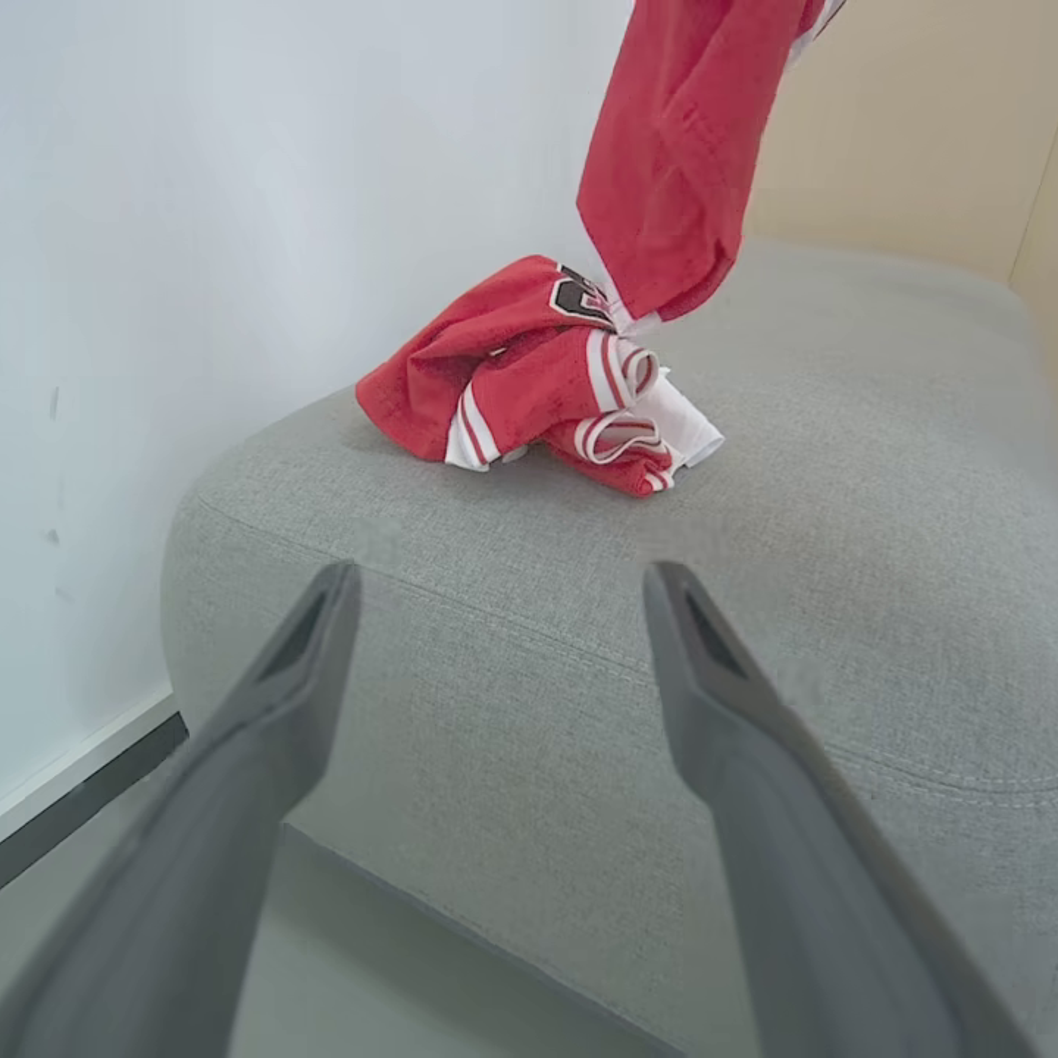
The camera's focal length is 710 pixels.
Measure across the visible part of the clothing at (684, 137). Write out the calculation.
Real span: about 7.5 cm
Edges: (603, 104), (754, 166)
Span in pixels = sqrt((754 - 603)^2 + (166 - 104)^2) = 163 px
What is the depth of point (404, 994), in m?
0.485
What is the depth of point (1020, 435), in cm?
48.9
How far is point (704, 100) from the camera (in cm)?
29.1
